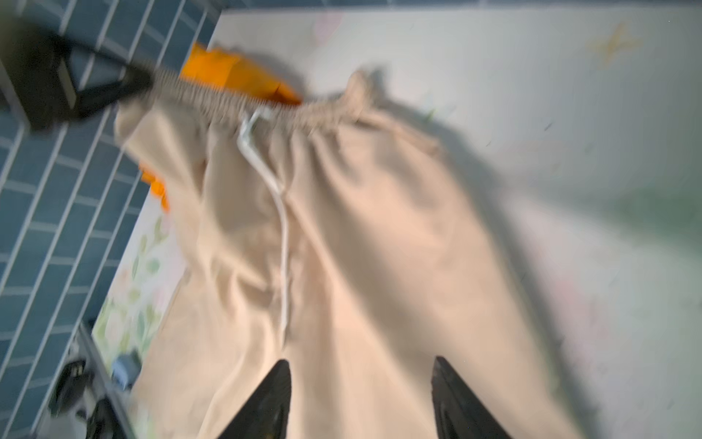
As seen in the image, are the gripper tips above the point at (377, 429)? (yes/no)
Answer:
yes
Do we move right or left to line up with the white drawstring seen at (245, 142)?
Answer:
left
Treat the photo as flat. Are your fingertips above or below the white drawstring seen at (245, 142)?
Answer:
below
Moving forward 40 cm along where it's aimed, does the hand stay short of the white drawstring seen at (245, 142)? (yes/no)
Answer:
no
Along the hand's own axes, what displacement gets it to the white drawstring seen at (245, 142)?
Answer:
11.7 cm to the left, 4.3 cm up, 21.9 cm forward
